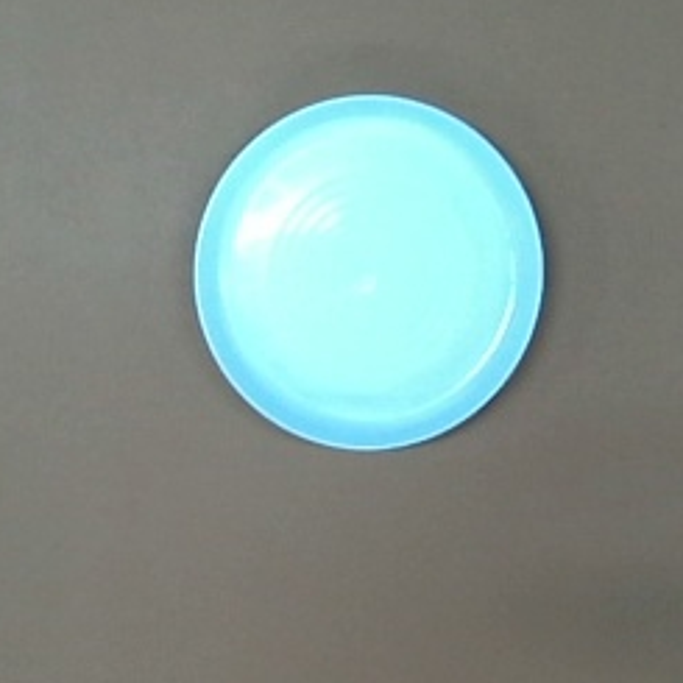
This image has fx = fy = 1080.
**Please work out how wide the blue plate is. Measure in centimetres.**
18.4

